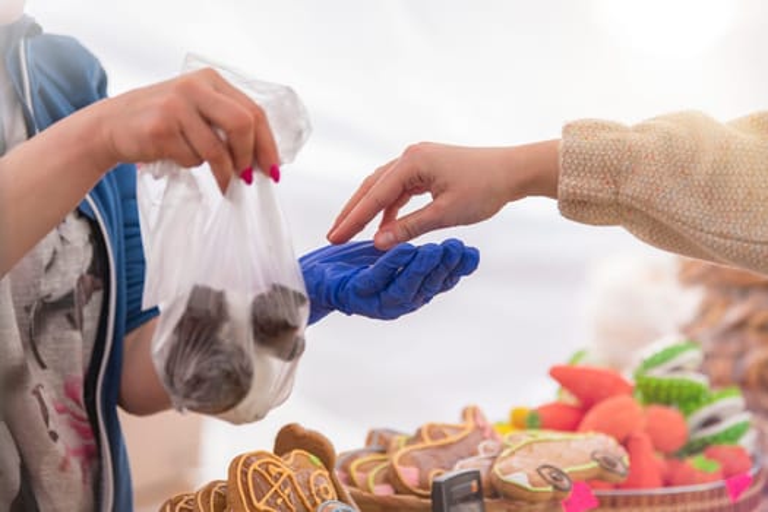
* **the knit sweater cuff located at (593, 171) observed depth:** 1.43 m
* **the decorated cookie located at (555, 464) span across:** 0.07 m
* **real length of the knit sweater cuff located at (593, 171):** 0.10 m
* **camera range to the decorated cookie located at (555, 464):** 1.64 m
* **true distance the knit sweater cuff located at (593, 171) to the blue rubber glove located at (382, 277):** 0.23 m
* **the blue rubber glove located at (382, 277) z-depth:** 1.36 m
* **the decorated cookie located at (555, 464) long side:** 0.15 m
